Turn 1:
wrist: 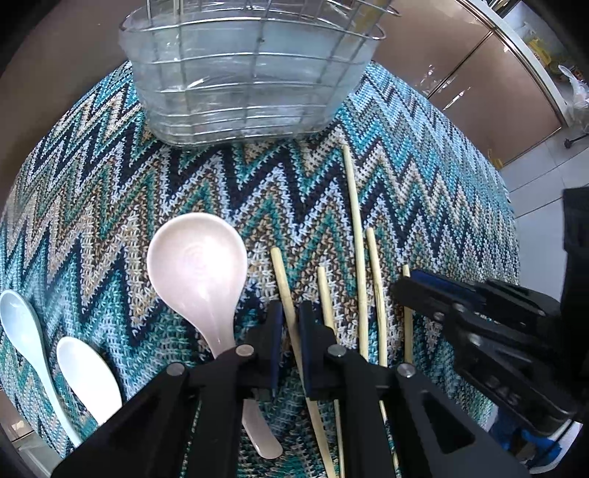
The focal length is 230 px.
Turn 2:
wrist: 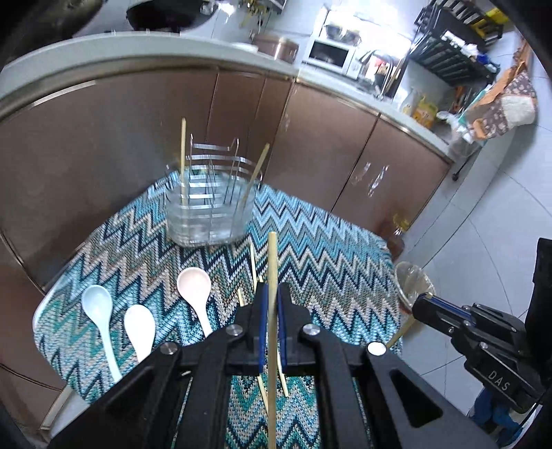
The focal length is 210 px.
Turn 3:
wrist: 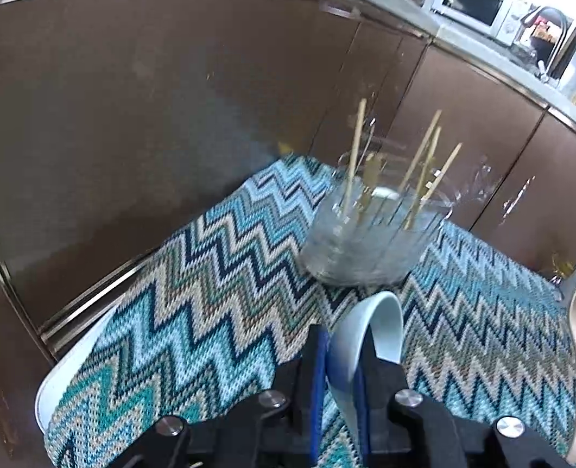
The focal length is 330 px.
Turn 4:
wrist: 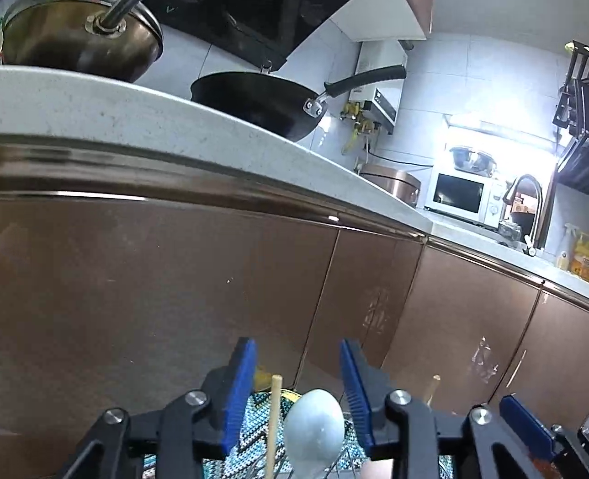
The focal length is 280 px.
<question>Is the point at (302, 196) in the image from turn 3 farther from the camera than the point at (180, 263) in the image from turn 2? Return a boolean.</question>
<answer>true</answer>
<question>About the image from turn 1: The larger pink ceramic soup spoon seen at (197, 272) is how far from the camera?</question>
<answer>10.3 cm</answer>
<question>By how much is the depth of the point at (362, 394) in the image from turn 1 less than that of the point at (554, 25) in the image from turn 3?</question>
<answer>84.8 cm</answer>
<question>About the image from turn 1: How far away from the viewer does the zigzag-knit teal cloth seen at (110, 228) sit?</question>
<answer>10.7 cm</answer>
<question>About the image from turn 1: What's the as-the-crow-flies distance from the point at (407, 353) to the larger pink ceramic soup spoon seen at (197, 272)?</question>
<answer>14.6 cm</answer>
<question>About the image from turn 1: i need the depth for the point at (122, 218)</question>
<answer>11.0 cm</answer>
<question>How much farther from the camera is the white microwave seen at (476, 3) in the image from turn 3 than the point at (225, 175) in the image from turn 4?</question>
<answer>85.0 cm</answer>
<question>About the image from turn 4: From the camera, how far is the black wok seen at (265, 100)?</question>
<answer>49.9 cm</answer>
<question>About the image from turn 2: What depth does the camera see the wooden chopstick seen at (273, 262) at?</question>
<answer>14.2 cm</answer>
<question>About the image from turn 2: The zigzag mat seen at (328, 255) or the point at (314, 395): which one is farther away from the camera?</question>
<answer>the zigzag mat seen at (328, 255)</answer>
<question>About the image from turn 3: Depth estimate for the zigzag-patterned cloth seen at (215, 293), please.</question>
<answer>32.4 cm</answer>
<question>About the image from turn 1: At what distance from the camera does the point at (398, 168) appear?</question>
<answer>17.6 cm</answer>
